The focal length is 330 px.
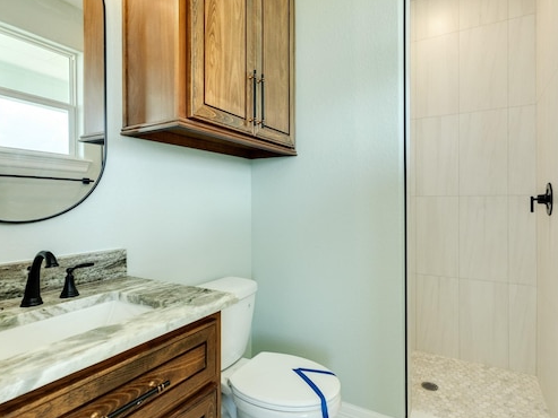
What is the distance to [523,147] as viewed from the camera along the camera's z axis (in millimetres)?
2015

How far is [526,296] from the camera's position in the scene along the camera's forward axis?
2.04 meters

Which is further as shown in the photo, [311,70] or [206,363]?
[311,70]

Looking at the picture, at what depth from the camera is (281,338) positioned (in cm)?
188

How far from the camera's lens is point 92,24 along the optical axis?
1.22 metres

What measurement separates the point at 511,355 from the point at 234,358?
1.86 meters

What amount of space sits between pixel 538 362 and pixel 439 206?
1140mm

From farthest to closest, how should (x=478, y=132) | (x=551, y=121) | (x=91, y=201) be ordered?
(x=478, y=132)
(x=551, y=121)
(x=91, y=201)

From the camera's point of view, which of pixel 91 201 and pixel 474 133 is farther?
pixel 474 133

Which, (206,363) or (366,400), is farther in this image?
(366,400)

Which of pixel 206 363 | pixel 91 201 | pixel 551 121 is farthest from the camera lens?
pixel 551 121

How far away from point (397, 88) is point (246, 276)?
1300 mm

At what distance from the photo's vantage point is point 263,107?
59.5 inches

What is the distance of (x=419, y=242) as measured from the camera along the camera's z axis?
7.90ft

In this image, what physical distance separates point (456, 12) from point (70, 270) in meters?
2.73

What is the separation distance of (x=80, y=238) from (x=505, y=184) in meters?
2.40

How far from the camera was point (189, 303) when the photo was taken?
960 millimetres

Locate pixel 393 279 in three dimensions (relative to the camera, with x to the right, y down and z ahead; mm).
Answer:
(557, 341, 1557)

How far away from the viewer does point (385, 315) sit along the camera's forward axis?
158 centimetres

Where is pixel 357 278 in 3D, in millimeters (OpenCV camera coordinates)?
(400, 352, 1644)

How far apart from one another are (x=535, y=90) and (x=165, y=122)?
2.22 meters

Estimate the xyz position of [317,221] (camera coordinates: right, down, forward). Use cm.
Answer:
(21, 7, 174)

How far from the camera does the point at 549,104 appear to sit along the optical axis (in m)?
1.58
